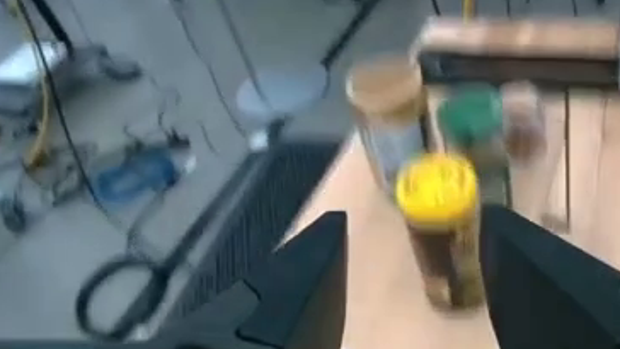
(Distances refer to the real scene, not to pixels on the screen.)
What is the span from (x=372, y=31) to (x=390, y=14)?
0.531 feet

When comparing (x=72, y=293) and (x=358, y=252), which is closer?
(x=358, y=252)

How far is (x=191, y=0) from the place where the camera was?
340.0cm

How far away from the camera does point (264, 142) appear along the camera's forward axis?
2142 millimetres

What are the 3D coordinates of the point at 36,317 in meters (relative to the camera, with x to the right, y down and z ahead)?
(-0.840, 0.440, 1.838)

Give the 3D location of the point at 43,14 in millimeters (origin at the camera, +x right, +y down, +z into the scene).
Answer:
(-1379, -841, 2977)

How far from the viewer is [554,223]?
0.574m

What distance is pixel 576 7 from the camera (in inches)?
85.22

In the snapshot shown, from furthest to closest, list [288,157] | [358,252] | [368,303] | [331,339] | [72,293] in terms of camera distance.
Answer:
[72,293]
[288,157]
[358,252]
[368,303]
[331,339]

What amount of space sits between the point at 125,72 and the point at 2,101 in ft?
1.897

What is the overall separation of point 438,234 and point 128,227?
6.014 feet

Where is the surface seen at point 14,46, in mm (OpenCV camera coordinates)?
(-1631, -718, 3205)

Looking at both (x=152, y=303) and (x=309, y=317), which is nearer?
(x=309, y=317)

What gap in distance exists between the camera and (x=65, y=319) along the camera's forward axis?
179.1 cm

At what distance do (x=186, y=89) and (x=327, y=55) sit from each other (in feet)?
2.229

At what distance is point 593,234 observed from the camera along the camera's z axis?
55.1 cm

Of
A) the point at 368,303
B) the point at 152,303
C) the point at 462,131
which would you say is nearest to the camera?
the point at 462,131

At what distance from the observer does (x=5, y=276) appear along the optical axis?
2.028m

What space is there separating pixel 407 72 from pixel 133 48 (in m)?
2.934

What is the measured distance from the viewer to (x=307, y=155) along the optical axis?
3.534ft

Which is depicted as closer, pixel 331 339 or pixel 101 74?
pixel 331 339

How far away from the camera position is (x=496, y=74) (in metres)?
0.767

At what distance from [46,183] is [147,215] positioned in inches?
24.20
